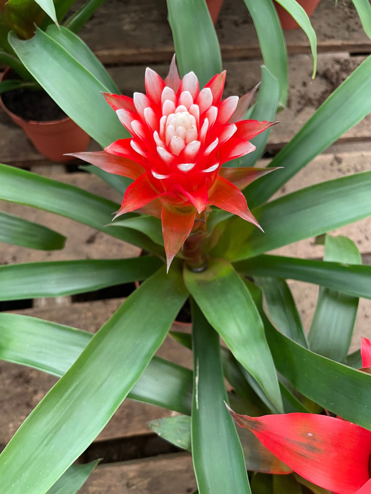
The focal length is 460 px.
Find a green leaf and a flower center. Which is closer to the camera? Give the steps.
Green leaf: at (235, 321), depth ≈ 32.6 cm
Flower center: at (180, 127), depth ≈ 26.2 cm
Depths: 26.2 < 32.6
Closer: flower center
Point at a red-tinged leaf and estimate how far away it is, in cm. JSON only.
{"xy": [112, 163], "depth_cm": 29.7}
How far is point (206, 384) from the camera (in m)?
0.344
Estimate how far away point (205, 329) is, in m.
0.381
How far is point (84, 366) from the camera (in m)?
0.306
